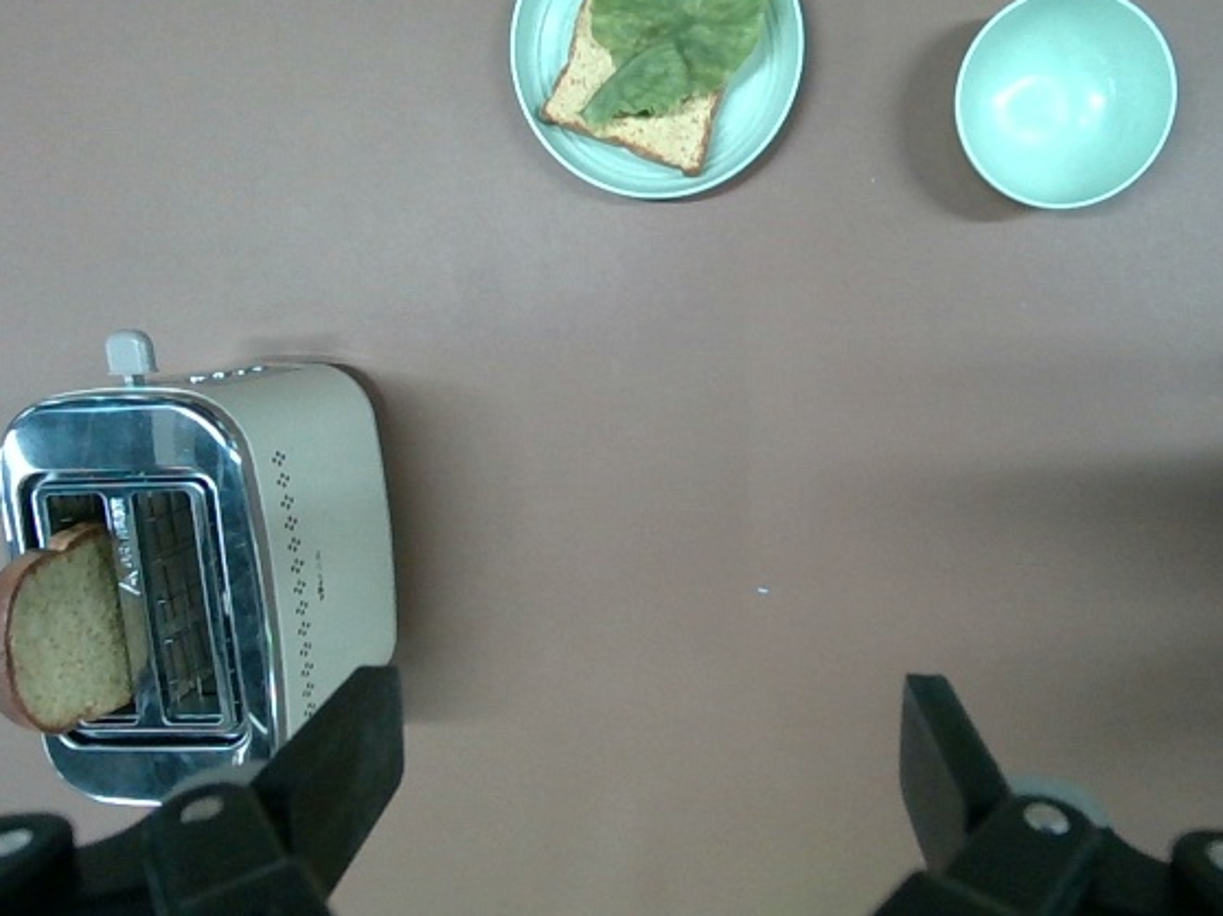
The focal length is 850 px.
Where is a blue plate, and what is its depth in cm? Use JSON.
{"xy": [759, 95], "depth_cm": 58.2}
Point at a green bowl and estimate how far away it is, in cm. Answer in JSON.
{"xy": [1066, 82], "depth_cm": 56.3}
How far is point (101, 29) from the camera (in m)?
0.616
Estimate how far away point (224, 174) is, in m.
0.624
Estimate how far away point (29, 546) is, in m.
0.478
